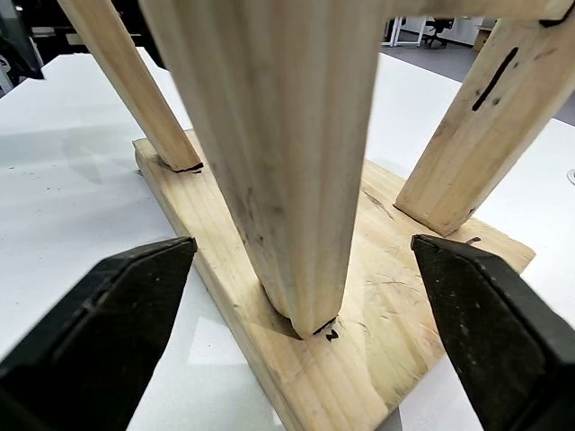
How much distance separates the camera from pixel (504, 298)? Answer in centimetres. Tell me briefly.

Looks like 5.7 cm.

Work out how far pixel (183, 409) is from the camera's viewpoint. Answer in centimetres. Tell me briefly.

10.8 cm, roughly.

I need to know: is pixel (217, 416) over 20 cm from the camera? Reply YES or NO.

NO

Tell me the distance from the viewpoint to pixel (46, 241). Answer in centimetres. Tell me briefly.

Roughly 17.5 cm from the viewpoint.

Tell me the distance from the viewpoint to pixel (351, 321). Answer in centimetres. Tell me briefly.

Roughly 10.9 cm from the viewpoint.

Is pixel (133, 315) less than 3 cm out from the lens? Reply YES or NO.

NO

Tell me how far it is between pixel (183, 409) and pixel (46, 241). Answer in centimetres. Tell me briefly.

I get 14.9 cm.

